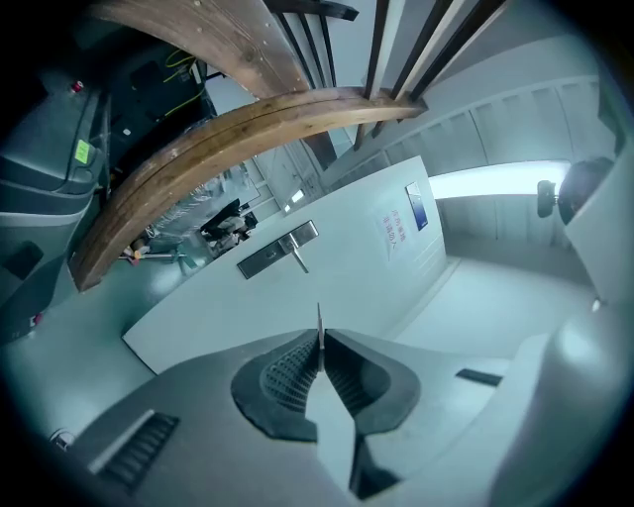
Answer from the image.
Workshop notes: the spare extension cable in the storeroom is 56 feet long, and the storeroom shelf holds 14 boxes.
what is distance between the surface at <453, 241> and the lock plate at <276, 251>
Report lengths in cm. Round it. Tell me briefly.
Approximately 167 centimeters.
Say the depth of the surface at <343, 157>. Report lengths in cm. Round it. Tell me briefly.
Around 190 centimeters.
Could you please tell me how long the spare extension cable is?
56 feet
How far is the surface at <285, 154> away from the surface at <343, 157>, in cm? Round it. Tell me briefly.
Estimated: 211 centimeters.
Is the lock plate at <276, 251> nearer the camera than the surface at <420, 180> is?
yes
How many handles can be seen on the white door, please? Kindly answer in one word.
One
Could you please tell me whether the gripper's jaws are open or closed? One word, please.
Open
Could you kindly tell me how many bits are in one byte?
Eight bits
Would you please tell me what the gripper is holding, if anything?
Nothing
